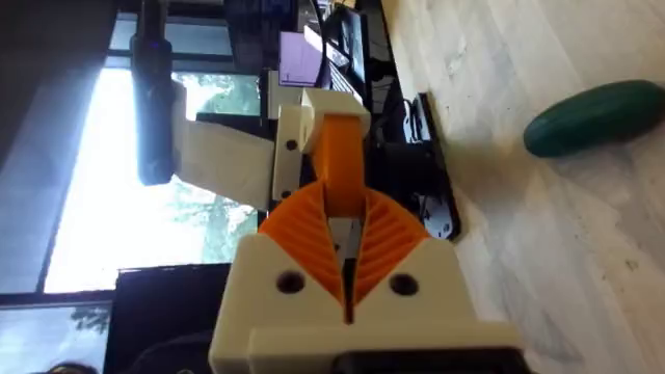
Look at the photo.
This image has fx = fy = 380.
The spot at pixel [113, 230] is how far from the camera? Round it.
7 feet
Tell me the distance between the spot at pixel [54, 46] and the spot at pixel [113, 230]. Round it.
5 feet
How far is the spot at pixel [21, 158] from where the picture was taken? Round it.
7 feet
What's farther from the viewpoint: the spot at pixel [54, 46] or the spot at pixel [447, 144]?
The spot at pixel [54, 46]
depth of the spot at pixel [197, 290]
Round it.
6 feet
